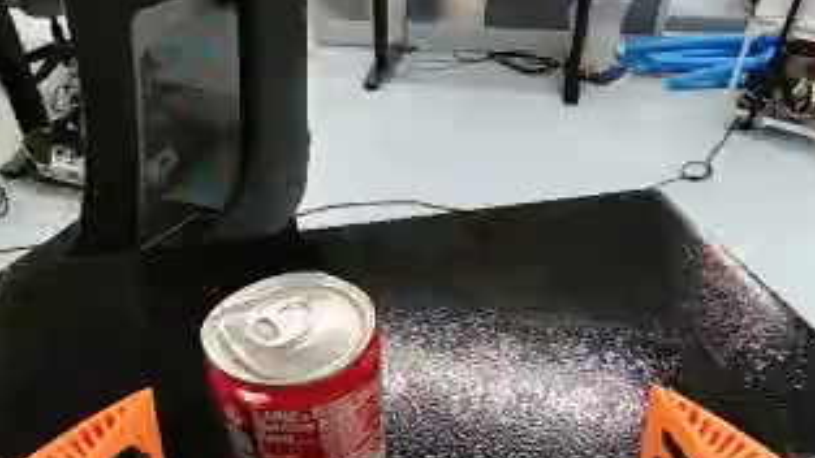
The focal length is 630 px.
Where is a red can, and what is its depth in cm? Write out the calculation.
Pixel: (295, 430)
Edges: (226, 435), (380, 397)
Span in the image = √((380 - 226)² + (435 - 397)²) = 159 px
Real span ≈ 5.2 cm
Depth = focal length × real span / span in the image = 630 × 5.2 / 159 = 20.6 cm
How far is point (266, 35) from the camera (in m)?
0.527
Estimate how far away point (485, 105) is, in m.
2.745
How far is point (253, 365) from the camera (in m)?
0.190
